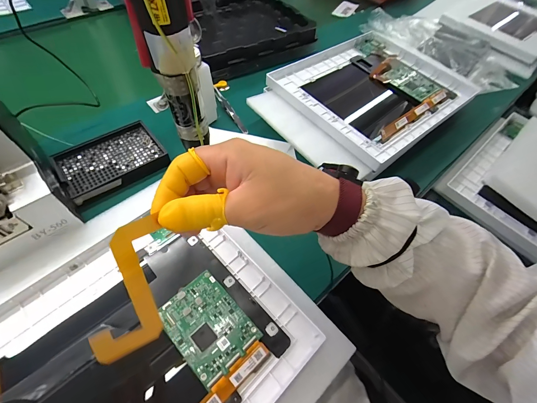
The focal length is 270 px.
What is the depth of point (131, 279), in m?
0.171
